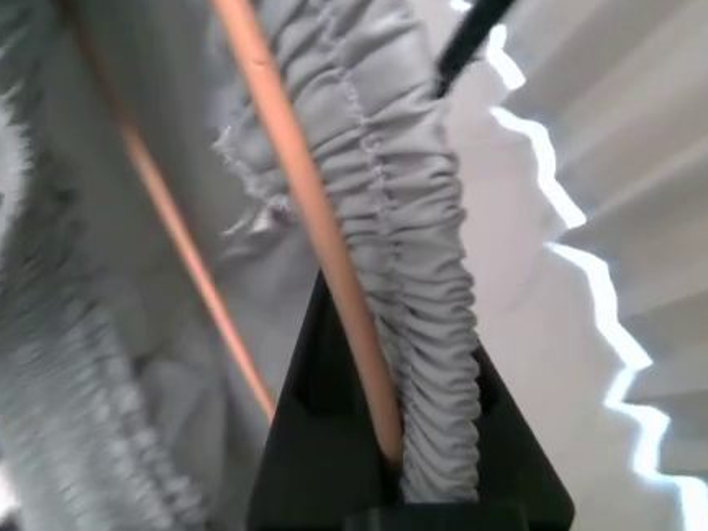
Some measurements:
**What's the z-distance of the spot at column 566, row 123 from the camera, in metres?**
1.44 m.

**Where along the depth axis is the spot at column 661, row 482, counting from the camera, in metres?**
1.27 m.

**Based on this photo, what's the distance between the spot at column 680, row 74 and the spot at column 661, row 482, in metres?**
0.92 m.

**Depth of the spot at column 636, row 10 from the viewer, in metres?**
1.16 m.

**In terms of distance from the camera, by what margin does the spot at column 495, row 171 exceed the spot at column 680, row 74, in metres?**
0.31 m.

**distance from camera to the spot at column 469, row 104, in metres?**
1.49 m.

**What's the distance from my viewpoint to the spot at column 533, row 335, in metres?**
1.31 m.

